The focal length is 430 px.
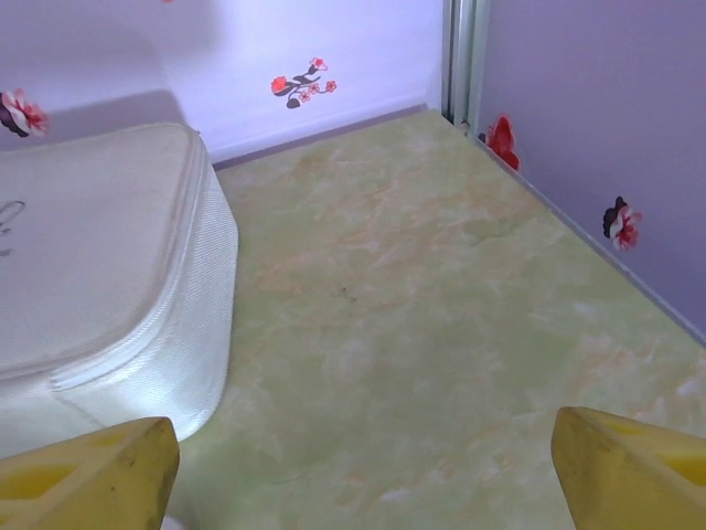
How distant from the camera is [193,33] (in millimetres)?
391

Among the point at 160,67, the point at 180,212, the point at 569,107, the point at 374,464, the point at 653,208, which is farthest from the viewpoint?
the point at 160,67

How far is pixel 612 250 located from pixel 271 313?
0.975 feet

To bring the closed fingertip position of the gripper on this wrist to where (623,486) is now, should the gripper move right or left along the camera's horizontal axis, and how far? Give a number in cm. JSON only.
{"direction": "right", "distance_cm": 4.2}

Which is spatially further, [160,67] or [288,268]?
[160,67]

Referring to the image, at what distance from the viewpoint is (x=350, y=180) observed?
42.0cm

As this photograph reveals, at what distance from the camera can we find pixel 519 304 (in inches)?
11.71

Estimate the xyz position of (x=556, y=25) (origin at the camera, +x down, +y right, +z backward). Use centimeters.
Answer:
(-20.2, 16.9, -35.8)

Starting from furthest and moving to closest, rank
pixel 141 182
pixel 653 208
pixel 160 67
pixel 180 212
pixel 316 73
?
1. pixel 316 73
2. pixel 160 67
3. pixel 653 208
4. pixel 141 182
5. pixel 180 212

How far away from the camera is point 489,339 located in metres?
0.281

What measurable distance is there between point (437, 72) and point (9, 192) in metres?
0.428

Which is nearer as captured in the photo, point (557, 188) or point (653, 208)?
point (653, 208)

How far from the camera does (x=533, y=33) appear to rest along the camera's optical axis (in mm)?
386

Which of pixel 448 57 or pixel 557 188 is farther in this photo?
pixel 448 57

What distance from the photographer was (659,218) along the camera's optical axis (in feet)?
1.053

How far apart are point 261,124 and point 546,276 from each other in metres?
0.331

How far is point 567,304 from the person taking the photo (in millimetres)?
292

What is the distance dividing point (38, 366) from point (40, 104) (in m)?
0.308

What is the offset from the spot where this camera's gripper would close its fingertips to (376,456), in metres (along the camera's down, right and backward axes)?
(0.069, 0.010, -0.145)

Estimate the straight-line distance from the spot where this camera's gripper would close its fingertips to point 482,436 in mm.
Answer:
171

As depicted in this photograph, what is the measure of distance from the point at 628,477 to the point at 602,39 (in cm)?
35.3

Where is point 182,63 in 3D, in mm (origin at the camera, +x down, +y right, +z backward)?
(-192, -165, -404)

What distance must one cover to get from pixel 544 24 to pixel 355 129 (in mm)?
217

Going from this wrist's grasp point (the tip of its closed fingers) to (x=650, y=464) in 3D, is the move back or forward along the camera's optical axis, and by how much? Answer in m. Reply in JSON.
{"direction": "back", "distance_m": 0.027}

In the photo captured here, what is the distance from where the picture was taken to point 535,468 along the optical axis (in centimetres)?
22.4

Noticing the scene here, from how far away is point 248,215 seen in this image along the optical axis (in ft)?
1.310

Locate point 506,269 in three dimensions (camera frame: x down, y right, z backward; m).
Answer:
(0.003, 0.112, -0.319)
